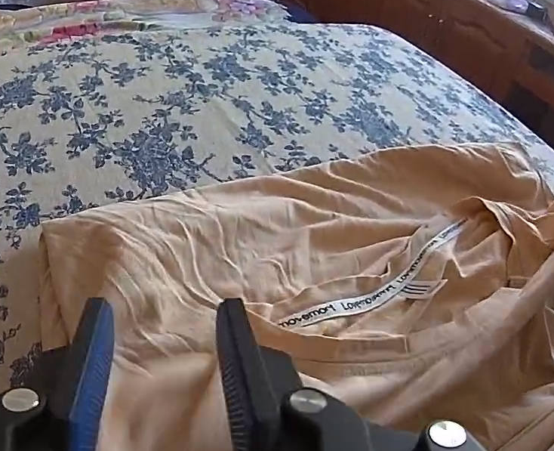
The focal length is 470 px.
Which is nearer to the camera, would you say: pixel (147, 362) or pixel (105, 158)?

Pixel (147, 362) is closer.

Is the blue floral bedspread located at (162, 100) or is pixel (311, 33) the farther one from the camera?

Pixel (311, 33), it's more distant.

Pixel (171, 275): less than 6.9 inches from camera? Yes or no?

No

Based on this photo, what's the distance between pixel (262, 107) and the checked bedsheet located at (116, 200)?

This photo doesn't show any checked bedsheet.

